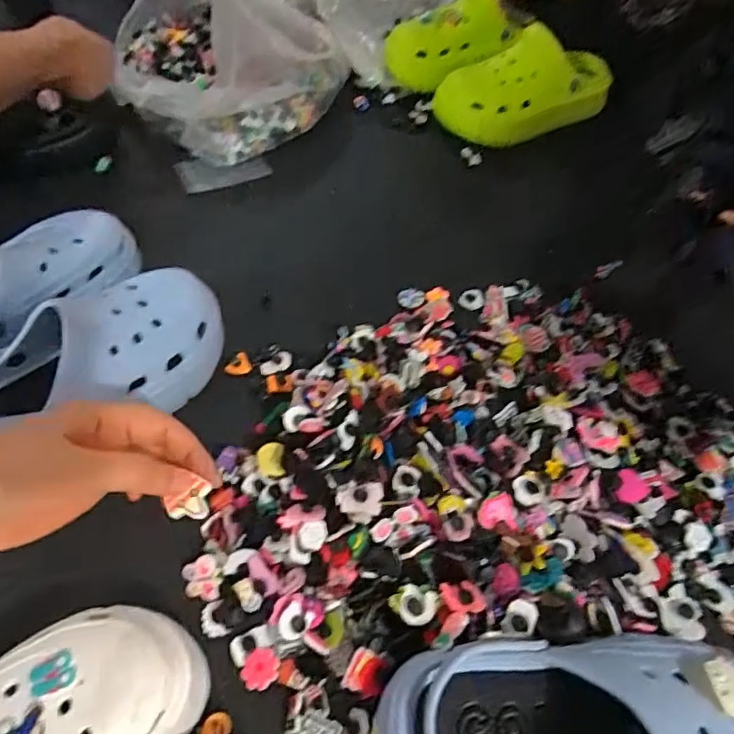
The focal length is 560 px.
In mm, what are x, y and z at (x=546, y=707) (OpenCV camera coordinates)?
(114, 215, 353)

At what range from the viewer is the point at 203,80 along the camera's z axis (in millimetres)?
742

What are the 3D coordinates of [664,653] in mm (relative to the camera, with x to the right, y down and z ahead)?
(192, 185, 360)

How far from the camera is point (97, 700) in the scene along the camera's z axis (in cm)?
33.0

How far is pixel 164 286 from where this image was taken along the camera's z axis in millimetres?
515

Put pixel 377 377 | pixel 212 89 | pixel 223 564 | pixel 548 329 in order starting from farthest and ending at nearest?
pixel 212 89 > pixel 548 329 > pixel 377 377 > pixel 223 564

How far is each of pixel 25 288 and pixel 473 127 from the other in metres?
0.577

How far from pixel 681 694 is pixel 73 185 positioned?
31.47 inches

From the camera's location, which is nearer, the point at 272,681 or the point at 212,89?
the point at 272,681

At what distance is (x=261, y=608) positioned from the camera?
16.74 inches

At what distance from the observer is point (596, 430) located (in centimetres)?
47.0

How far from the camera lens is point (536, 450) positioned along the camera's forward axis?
1.558 feet

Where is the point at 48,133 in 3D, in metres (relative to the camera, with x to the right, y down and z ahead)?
(-0.391, -0.287, 0.686)

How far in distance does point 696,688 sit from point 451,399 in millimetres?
266

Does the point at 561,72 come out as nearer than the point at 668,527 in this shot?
No

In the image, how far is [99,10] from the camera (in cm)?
96.1

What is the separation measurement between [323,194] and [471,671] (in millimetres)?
573

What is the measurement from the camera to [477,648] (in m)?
0.352

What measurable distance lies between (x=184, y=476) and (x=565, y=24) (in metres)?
0.832

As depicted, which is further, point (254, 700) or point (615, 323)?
point (615, 323)

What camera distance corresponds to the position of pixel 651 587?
0.418 m

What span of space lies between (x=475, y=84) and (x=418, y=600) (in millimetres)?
645

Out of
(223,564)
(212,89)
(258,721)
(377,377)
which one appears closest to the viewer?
(258,721)
